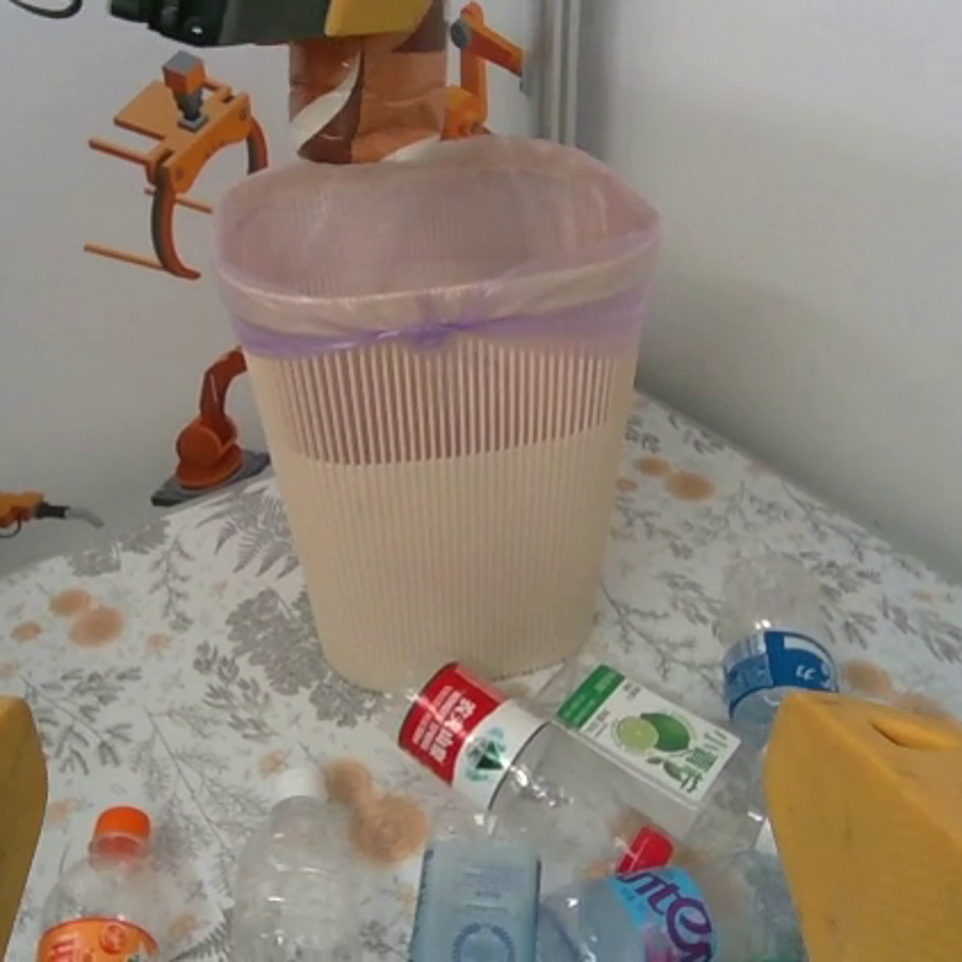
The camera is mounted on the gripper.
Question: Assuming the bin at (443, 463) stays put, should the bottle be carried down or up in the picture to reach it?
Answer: down

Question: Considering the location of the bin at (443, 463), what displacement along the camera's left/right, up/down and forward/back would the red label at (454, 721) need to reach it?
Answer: left: 0.7 centimetres / up: 14.5 centimetres / back: 1.2 centimetres

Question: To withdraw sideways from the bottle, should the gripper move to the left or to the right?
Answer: right

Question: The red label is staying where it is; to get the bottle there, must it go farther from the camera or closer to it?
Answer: farther

